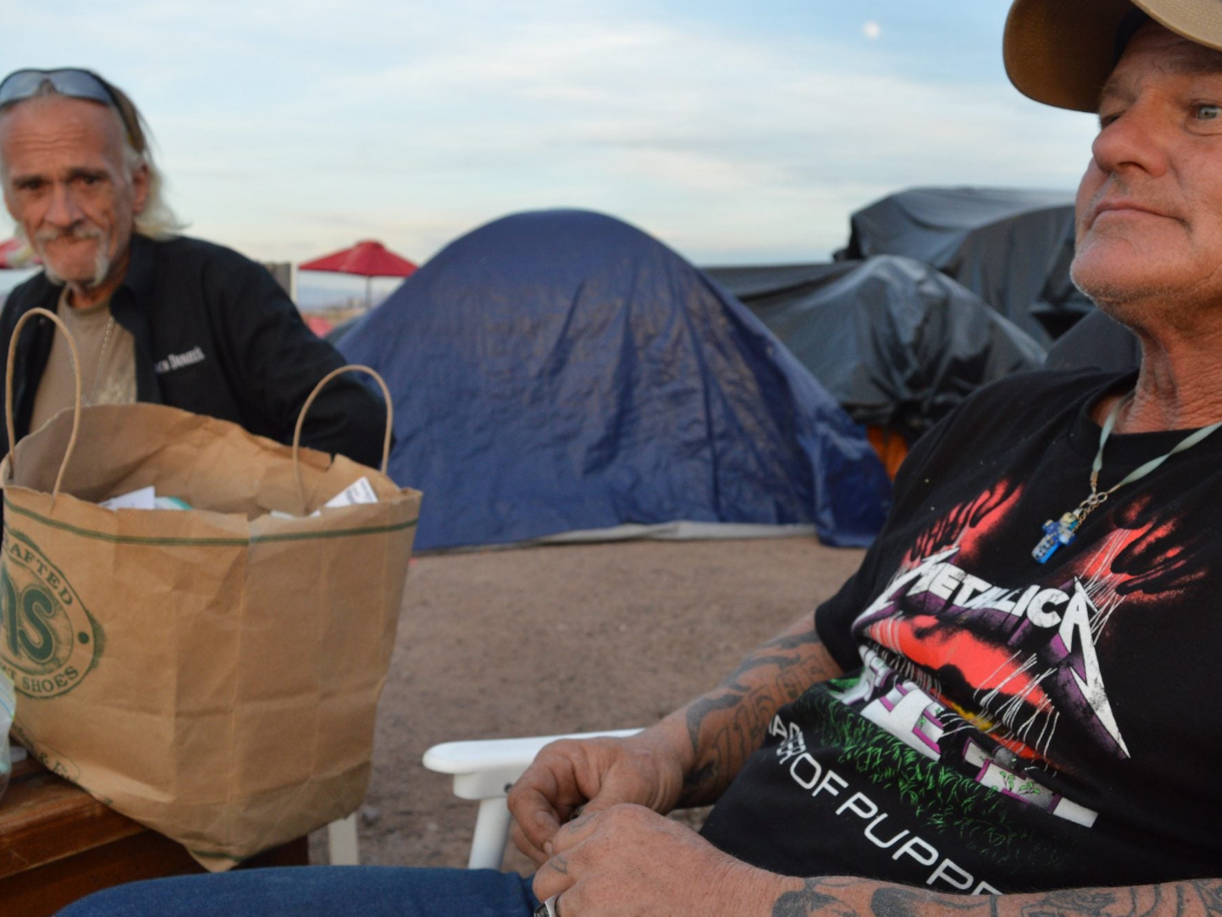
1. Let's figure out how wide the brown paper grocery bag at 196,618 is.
13.2 inches
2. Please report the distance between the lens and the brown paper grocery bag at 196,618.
36.9 inches
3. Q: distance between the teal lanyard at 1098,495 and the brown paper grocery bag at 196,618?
25.0 inches
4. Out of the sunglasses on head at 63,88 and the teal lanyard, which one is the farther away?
the sunglasses on head
